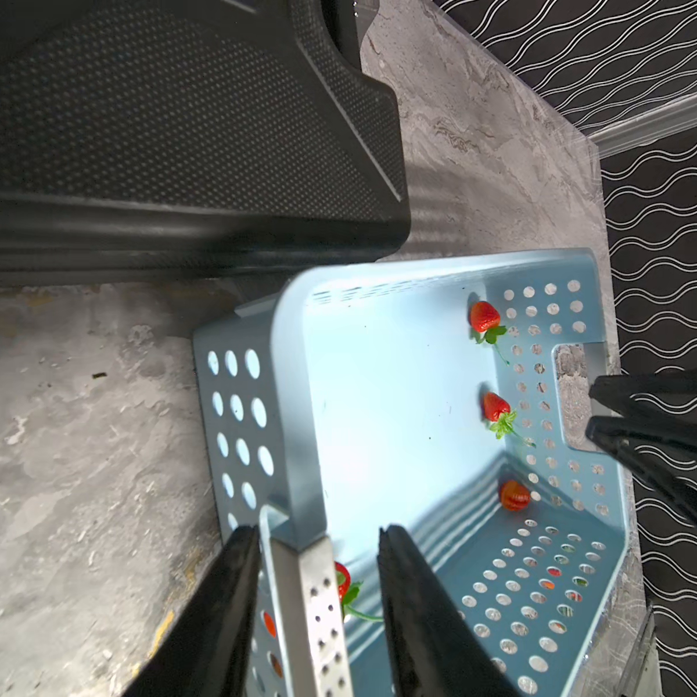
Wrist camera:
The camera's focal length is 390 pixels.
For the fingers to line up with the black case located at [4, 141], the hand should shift 2.6 inches to the left.
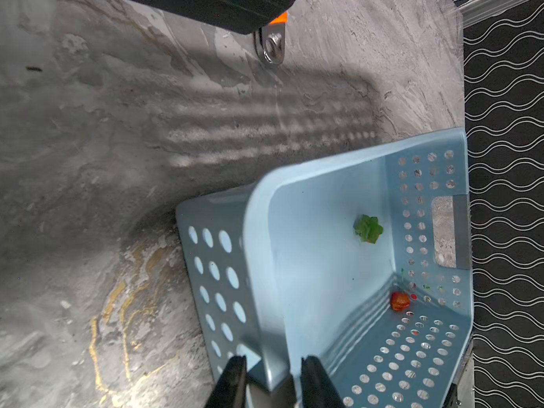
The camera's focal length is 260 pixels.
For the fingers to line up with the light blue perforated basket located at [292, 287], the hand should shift 0.4 inches to the right.
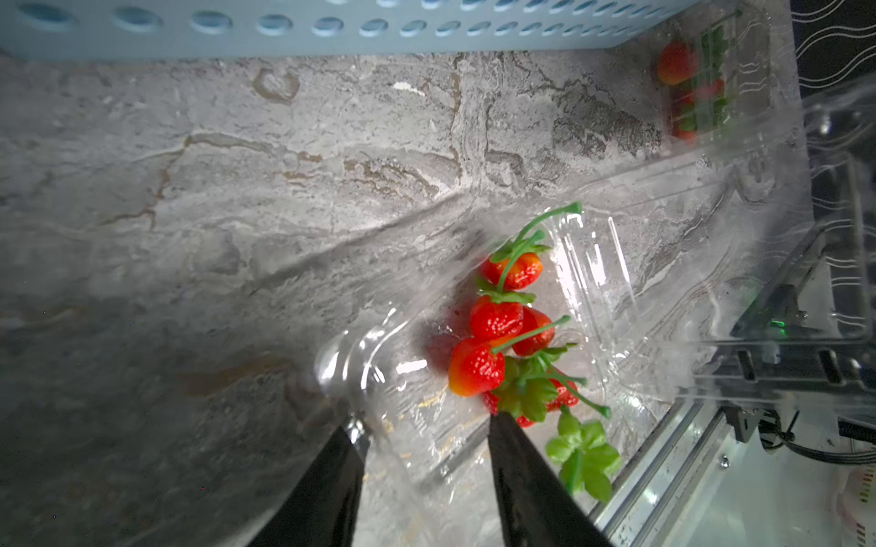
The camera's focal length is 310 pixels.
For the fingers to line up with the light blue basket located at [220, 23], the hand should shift 2.3 inches to the left.
